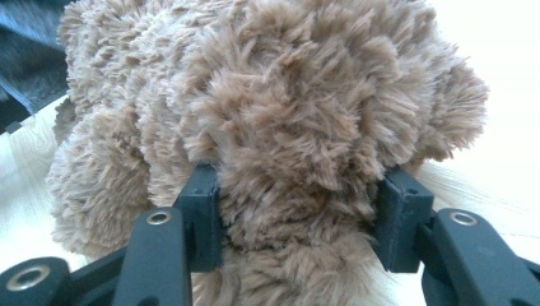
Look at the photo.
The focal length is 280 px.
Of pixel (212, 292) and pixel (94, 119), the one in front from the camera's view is pixel (212, 292).
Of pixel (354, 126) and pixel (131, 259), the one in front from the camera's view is pixel (131, 259).
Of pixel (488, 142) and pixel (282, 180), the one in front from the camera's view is pixel (282, 180).
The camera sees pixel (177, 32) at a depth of 0.090 m.
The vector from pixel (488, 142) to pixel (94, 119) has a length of 0.202 m.
